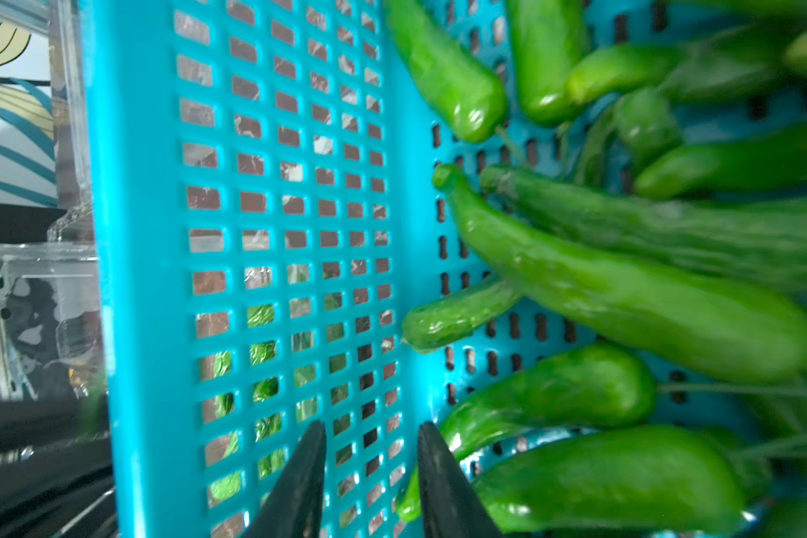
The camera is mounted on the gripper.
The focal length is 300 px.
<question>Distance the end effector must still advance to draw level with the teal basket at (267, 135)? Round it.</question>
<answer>5 centimeters</answer>
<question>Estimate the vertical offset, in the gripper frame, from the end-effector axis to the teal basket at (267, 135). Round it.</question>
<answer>up 8 centimeters</answer>
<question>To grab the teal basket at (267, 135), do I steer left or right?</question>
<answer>left</answer>
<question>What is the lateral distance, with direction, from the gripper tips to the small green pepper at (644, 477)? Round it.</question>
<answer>right 7 centimeters</answer>
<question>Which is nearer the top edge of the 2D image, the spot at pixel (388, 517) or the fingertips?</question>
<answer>the fingertips</answer>
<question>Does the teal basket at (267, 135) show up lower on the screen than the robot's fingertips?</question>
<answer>no</answer>
